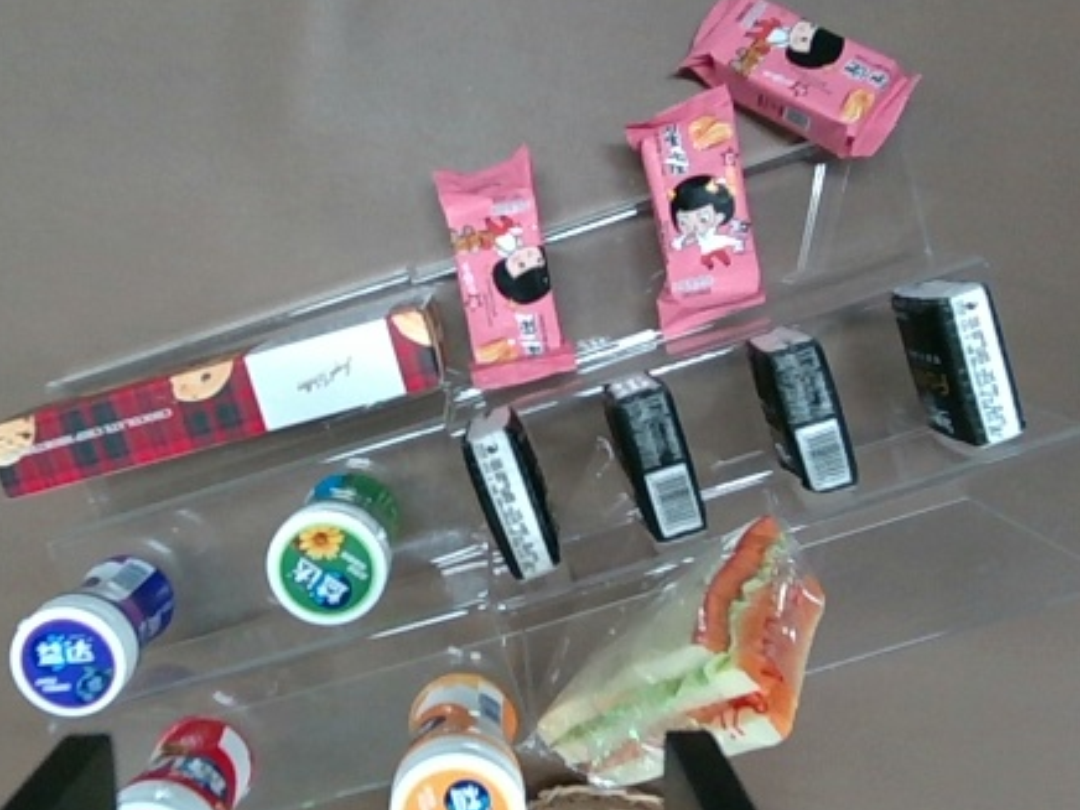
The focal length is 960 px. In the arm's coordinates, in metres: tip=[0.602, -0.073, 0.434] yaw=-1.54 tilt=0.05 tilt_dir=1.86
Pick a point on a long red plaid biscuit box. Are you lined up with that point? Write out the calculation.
Long red plaid biscuit box: pixel (375, 357)
Going straight down, the gripper lands at: (473, 439)
Gap right in the image ≈ -0.049 m
Gap up in the image ≈ 0.037 m
Image right, in the arm's axes = (cos(yaw), sin(yaw)) = (cos(-1.54), sin(-1.54)) = (0.031, -1.000)
Image up, in the arm's axes = (-sin(yaw), cos(yaw)) = (1.000, 0.031)
Move = gap right * image right + gap up * image up = -0.049 * (0.031, -1.000) + 0.037 * (1.000, 0.031) = (0.035, 0.050) m
Goal = tip + move = (0.602, -0.073) + (0.035, 0.050) = (0.637, -0.023) m
Distance to move = sqrt(0.035^2 + 0.050^2) = 0.061 m
Lined up (within 0.02 m)? 0.061 >= 0.02, so no
